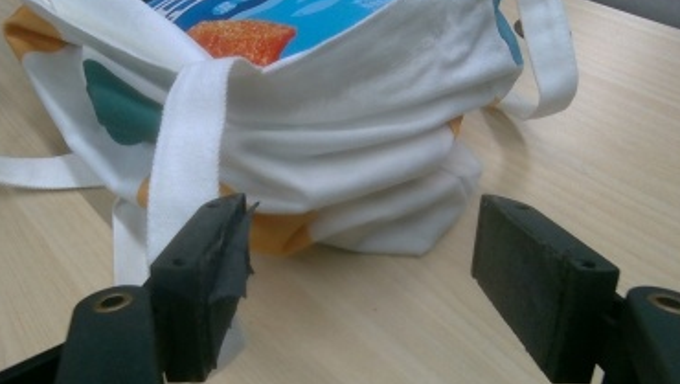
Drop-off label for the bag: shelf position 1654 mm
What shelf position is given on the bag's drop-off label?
The label gives a shelf position of 1654 mm.
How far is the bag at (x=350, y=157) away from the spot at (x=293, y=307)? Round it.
Somewhere around 9 cm.
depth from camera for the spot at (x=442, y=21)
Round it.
I'd say 16 cm.
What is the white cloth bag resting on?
A light wooden surface
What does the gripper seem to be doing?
Reaching toward a cloth bag
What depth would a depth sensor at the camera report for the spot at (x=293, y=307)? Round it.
I'd say 20 cm.
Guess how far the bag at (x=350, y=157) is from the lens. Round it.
The bag at (x=350, y=157) sits about 17 cm away.
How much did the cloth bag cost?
I can't tell the bag's price from the photo.
